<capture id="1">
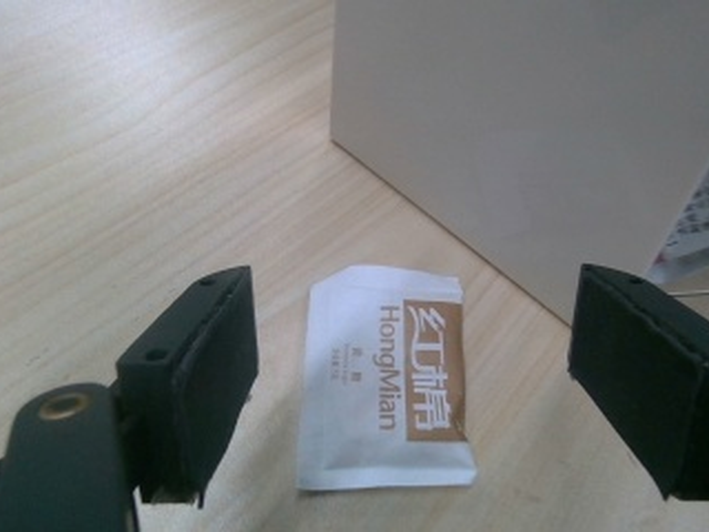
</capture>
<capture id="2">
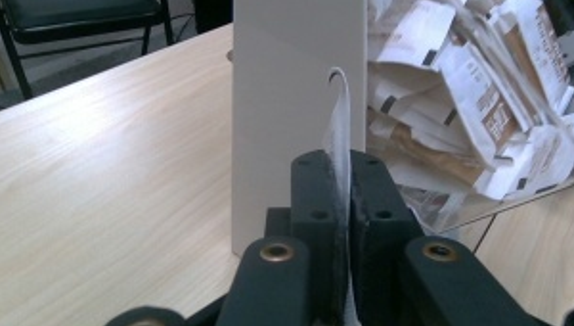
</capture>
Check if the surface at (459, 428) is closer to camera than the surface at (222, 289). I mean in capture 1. no
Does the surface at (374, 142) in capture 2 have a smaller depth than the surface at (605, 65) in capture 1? no
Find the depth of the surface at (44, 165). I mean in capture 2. about 0.384 meters
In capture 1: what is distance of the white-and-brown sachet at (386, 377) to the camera about 0.143 meters
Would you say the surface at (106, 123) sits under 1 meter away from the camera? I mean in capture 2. yes
